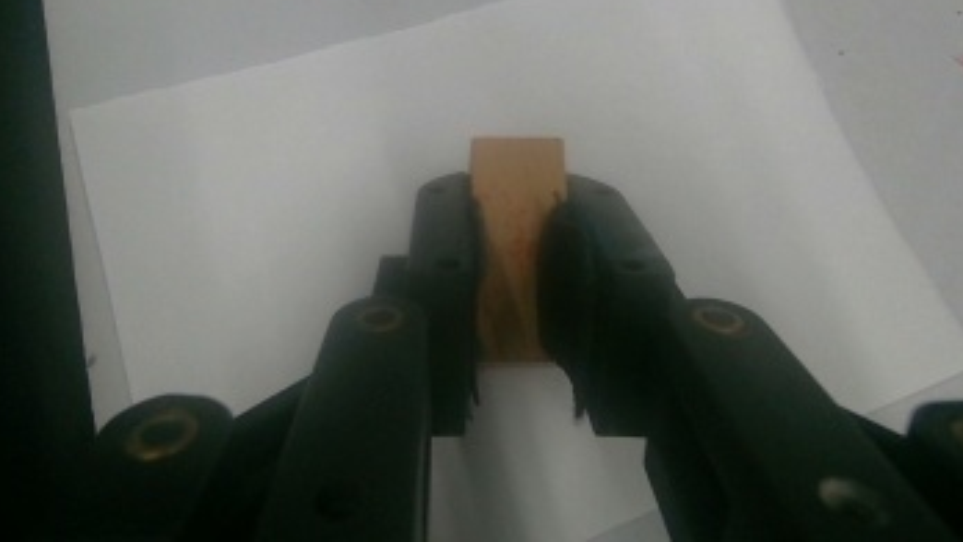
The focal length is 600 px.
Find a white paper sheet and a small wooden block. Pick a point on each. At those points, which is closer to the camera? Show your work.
White paper sheet: at (294, 197), depth ≈ 11.6 cm
Small wooden block: at (516, 233), depth ≈ 9.3 cm
Comparison: 9.3 < 11.6
Closer: small wooden block
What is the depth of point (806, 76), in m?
0.132
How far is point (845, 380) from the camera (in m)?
0.112
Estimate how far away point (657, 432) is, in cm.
7.2
